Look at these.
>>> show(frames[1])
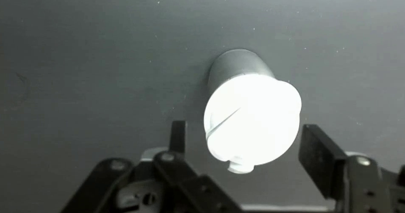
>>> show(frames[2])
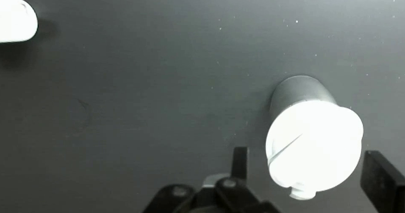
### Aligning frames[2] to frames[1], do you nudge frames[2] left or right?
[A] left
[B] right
A

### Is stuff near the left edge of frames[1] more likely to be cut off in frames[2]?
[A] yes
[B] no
B

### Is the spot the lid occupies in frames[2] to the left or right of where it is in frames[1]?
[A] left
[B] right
B

